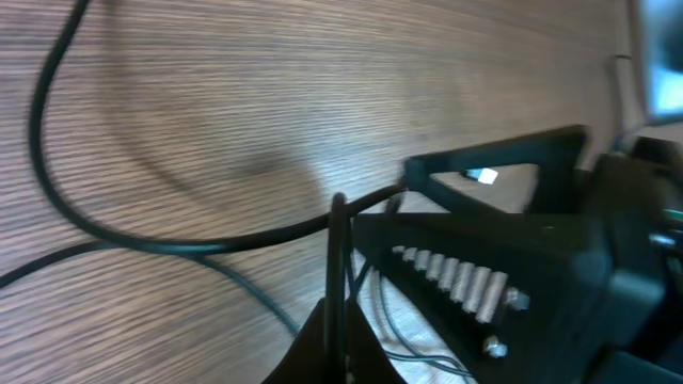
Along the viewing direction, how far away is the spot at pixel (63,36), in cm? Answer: 12.6
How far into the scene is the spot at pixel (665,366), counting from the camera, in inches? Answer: 3.2
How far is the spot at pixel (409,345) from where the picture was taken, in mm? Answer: 240
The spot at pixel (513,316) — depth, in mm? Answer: 100
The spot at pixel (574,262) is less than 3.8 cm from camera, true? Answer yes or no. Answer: no
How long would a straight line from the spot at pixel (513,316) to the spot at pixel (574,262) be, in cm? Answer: 2.7
